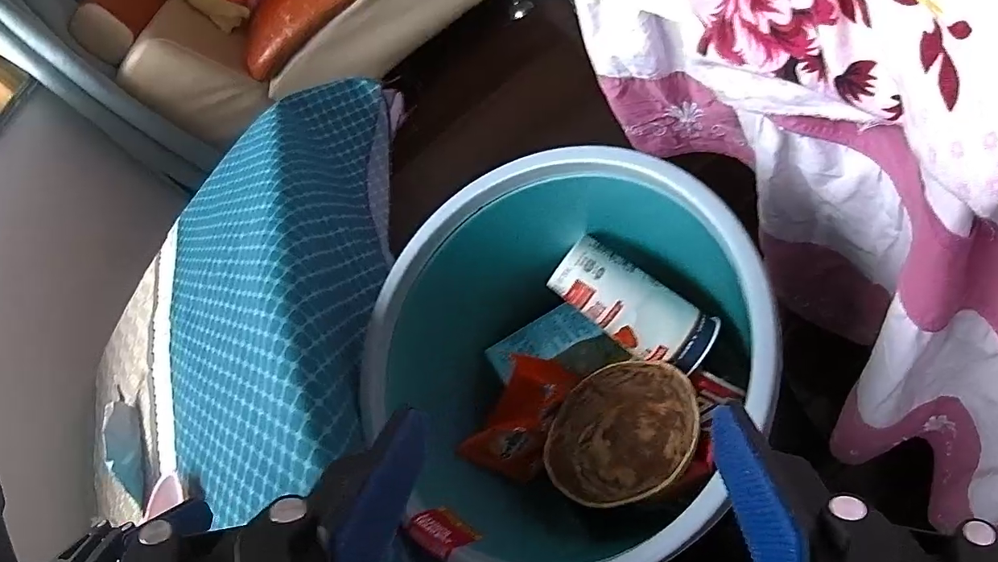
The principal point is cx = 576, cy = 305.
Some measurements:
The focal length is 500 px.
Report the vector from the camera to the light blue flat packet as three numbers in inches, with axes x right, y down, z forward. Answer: -0.7, 1.6, 14.0
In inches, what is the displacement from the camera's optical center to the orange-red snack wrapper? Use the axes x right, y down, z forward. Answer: -1.4, 3.6, 13.0
